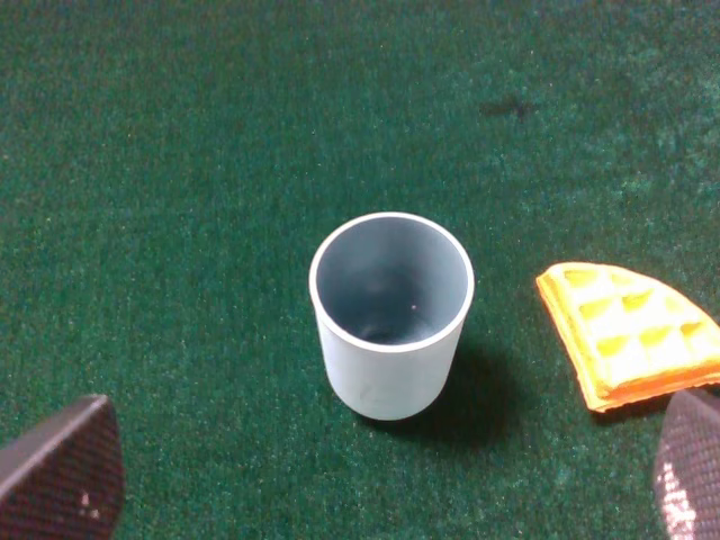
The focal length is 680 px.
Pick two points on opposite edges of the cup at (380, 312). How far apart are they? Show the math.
True size ~ 6.8 cm
Endpoints: (310, 290), (459, 337)
Size in the image = sqrt((459 - 310)**2 + (337 - 290)**2) = 156 px
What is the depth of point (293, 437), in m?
0.37
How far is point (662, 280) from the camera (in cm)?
41.8
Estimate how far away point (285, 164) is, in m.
0.47
